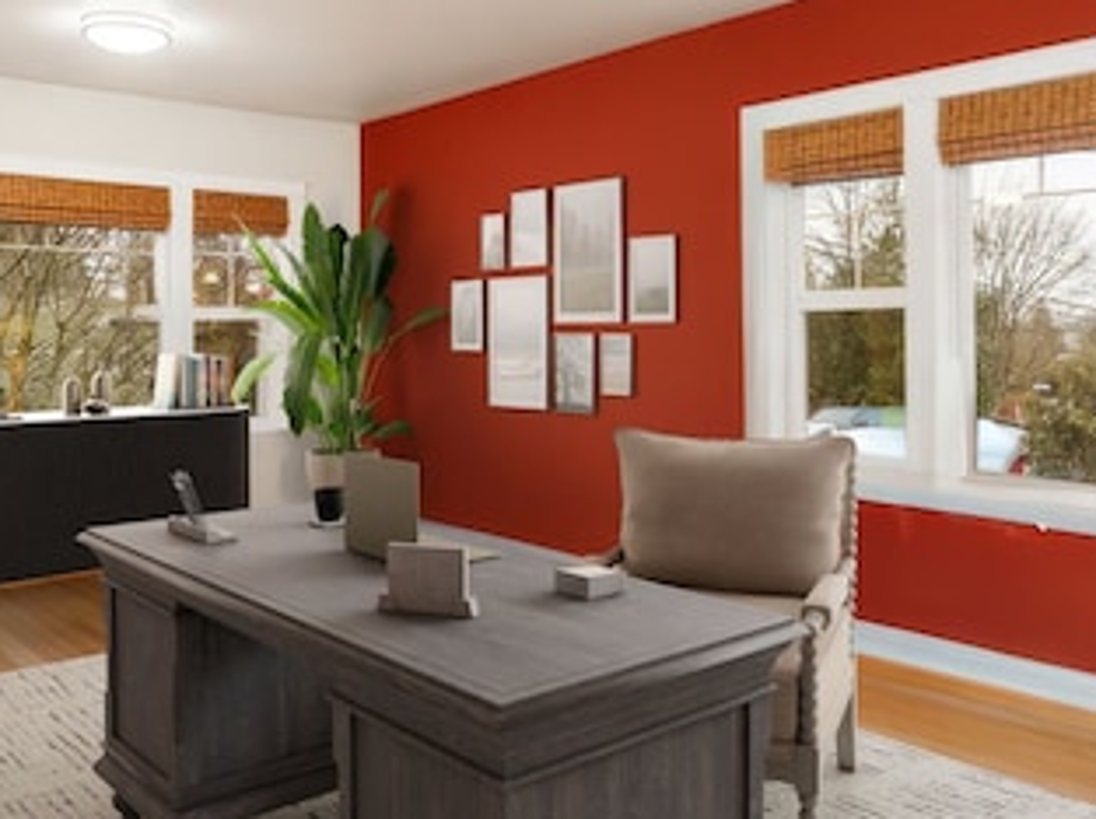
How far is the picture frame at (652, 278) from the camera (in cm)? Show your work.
Endpoints: (653, 233), (652, 324)
Physical size ≈ 41.3 cm
Size in pixels = √((653 − 652)² + (324 − 233)²) = 91 px
Focal length ≈ 1080 px
Depth = focal length × physical size ÷ size in pixels = 1080 × 41.3 ÷ 91 = 490.2 cm
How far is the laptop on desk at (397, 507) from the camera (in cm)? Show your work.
Endpoints: (349, 551), (493, 551)
Physical size ≈ 31.8 cm
Size in pixels = 493 − 349 = 144 px
Depth = focal length × physical size ÷ size in pixels = 1080 × 31.8 ÷ 144 = 238.5 cm
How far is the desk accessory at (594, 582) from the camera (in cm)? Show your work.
Endpoints: (555, 582), (625, 582)
Physical size ≈ 13.6 cm
Size in pixels = 625 − 555 = 70 px
Depth = focal length × physical size ÷ size in pixels = 1080 × 13.6 ÷ 70 = 209.8 cm
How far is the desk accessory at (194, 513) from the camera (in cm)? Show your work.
Endpoints: (172, 471), (225, 543)
Physical size ≈ 22.1 cm
Size in pixels = √((225 − 172)² + (543 − 471)²) = 89 px
Depth = focal length × physical size ÷ size in pixels = 1080 × 22.1 ÷ 89 = 268.2 cm
